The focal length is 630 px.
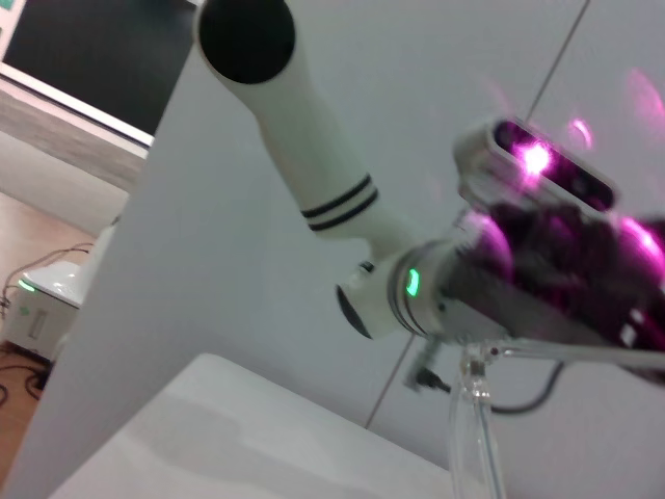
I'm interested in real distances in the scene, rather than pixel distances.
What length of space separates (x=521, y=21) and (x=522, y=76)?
0.059m

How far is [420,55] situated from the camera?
0.711m

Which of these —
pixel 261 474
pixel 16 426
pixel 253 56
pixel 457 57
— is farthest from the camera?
pixel 16 426

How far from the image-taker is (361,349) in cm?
76.3

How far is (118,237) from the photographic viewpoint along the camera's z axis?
757mm

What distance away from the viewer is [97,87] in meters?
3.867

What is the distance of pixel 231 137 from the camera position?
2.404 feet

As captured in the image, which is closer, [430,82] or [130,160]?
[430,82]

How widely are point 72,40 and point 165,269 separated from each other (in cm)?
361.1

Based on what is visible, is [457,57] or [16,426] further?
[16,426]

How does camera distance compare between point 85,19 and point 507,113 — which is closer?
point 507,113

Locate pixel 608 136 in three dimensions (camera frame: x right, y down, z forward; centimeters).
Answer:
(30.4, -13.0, 71.7)

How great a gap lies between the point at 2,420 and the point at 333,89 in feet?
4.350

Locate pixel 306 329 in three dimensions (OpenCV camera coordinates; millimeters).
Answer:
(-41, 94, 762)

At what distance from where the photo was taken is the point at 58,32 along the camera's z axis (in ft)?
12.551

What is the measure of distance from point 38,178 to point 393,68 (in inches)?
119.18

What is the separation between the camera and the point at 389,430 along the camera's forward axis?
0.776 metres

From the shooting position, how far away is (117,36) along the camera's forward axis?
379.8 cm

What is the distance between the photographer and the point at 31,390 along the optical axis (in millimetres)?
1741

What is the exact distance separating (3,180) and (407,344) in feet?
9.596

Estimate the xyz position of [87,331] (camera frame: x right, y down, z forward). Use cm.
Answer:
(-30.7, 9.7, 77.3)

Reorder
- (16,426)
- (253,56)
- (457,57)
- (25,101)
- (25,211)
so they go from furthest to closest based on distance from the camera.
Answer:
(25,101), (25,211), (16,426), (457,57), (253,56)

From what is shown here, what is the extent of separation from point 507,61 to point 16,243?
7.814 feet
